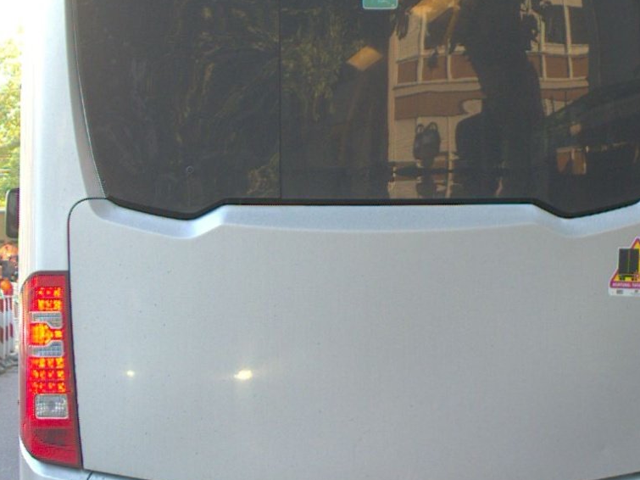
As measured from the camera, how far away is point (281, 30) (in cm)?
986

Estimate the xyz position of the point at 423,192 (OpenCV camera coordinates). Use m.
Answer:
(0.35, -0.16, 9.84)

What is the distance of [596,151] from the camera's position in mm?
9947

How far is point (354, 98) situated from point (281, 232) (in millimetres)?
517

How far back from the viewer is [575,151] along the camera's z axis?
9.92 meters

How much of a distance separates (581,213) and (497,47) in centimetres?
65

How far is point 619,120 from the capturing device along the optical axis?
997 centimetres

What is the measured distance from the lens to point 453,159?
9.88 meters

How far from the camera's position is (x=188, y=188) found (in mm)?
9846

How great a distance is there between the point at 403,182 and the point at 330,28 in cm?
57

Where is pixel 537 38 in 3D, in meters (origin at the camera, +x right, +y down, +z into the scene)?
(0.74, -0.68, 9.97)

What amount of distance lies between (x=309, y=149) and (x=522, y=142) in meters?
0.73

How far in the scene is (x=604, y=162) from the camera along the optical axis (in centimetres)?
993

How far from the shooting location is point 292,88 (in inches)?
389

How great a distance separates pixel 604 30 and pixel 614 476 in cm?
151

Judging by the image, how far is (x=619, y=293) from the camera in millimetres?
9916

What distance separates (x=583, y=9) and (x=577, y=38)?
98 mm

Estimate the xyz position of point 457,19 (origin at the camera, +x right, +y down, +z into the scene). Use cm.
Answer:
(47, -74, 993)
